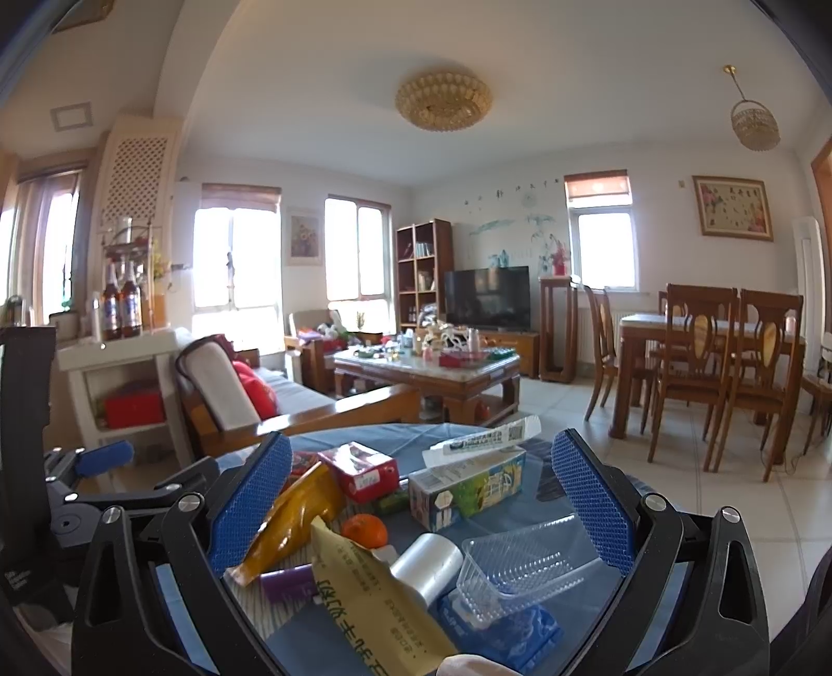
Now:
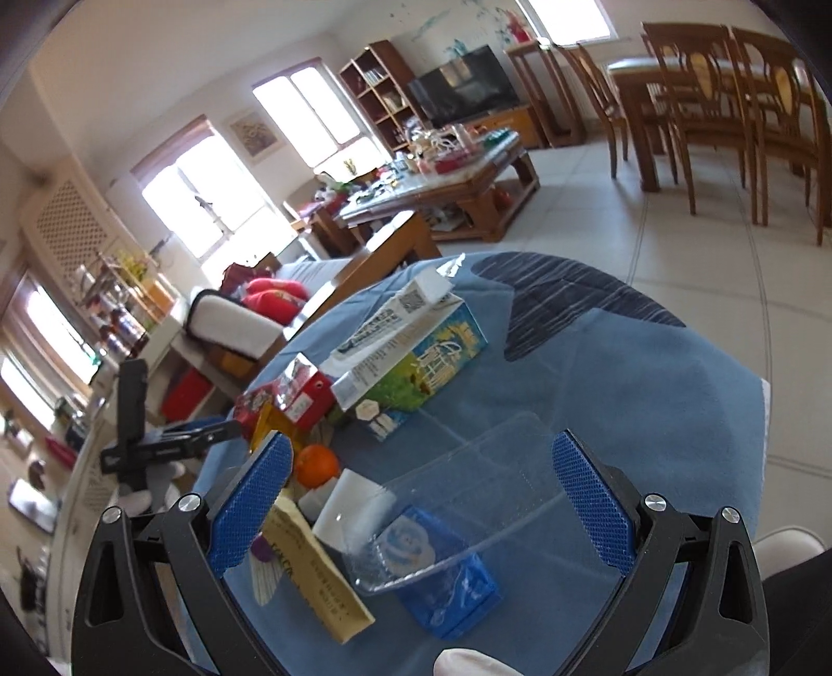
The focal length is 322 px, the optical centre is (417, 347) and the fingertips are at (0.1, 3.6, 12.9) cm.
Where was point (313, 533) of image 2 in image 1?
[393, 575]
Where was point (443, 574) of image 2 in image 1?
[510, 621]
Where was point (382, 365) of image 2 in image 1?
[464, 472]
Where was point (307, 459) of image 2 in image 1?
[365, 522]
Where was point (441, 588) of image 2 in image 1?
[510, 633]
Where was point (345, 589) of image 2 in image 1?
[426, 627]
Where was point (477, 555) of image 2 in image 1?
[541, 606]
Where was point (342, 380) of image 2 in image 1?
[421, 473]
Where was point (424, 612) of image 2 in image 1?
[494, 651]
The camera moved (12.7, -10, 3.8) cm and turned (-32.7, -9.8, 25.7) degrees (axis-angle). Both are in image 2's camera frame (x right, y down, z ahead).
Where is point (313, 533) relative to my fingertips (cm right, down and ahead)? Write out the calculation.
In image 1: (393, 575)
Lens distortion: large, but it mostly cancels out here
Corrected for the turn = (393, 575) rotated by (32.7, 9.8, -25.7) degrees = (495, 347)
Disparity in y = 347 - 533 = -186 px
Pixels from centre = 347 - 347 = 0 px
Depth = (focal length * move down - pixels from centre * move ahead) / disparity = (322 * (-10) - 0 * 3.8) / (-186) = (-3220 - 0) / (-186) = -3220 / (-186) = 17.3 cm
Right of the camera ≈ -6.6 cm
Down from the camera ≈ 11.8 cm
Offset = (right, down, depth) - fingertips = (-6.6, 11.8, 17.3) - (0.1, 3.6, 12.9) = (-6.7, 8.2, 4.4) cm
Between the fingers? no
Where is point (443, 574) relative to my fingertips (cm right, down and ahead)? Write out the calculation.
In image 1: (510, 621)
Lens distortion: too large to triangulate
Estimated depth ≈ 14.9 cm
Right of the camera ≈ 1.5 cm
Down from the camera ≈ 12.9 cm
Offset = (right, down, depth) - fingertips = (1.5, 12.9, 14.9) - (0.1, 3.6, 12.9) = (1.4, 9.3, 2.0) cm
Between the fingers? no
